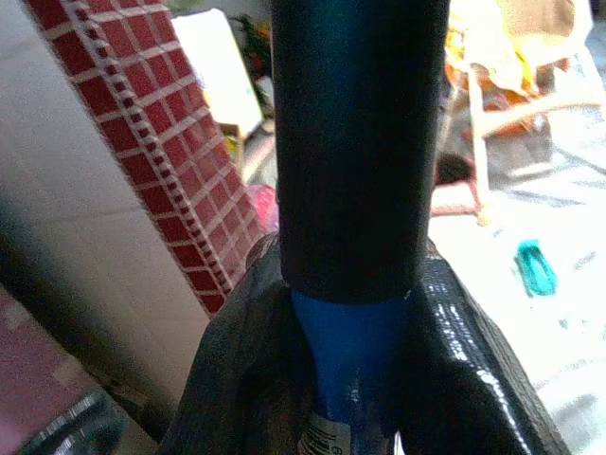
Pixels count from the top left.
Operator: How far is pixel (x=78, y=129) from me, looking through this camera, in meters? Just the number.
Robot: 0.537
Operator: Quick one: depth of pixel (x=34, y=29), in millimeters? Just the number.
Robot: 465
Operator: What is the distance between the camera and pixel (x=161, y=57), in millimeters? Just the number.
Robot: 544
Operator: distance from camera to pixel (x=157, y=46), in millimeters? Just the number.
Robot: 540
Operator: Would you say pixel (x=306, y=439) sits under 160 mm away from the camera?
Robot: Yes.
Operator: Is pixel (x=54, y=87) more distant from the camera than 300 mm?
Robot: Yes.
